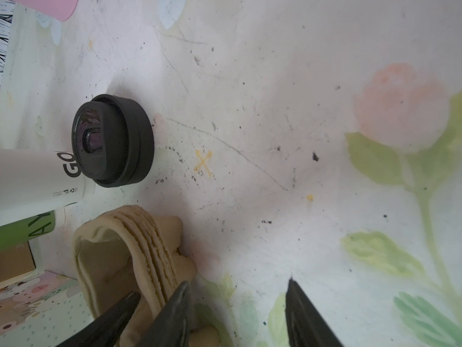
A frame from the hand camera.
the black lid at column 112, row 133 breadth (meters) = 0.087
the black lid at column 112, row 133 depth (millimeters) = 184
